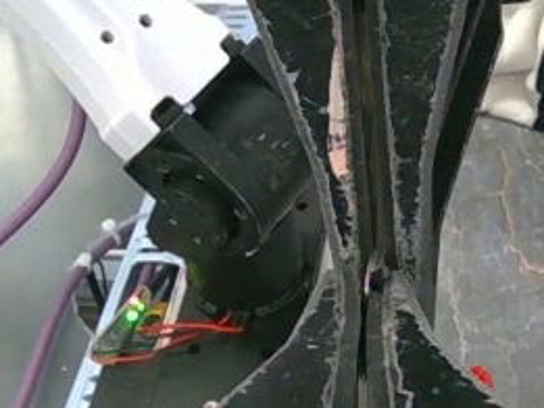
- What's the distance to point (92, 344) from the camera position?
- Approx. 49.7 cm
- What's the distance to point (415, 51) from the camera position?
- Approx. 14.1 cm
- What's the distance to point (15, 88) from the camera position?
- Approx. 66.0 cm
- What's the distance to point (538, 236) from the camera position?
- Approx. 49.9 cm
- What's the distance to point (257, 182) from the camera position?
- Approx. 39.0 cm
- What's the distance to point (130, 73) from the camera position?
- Approx. 38.7 cm
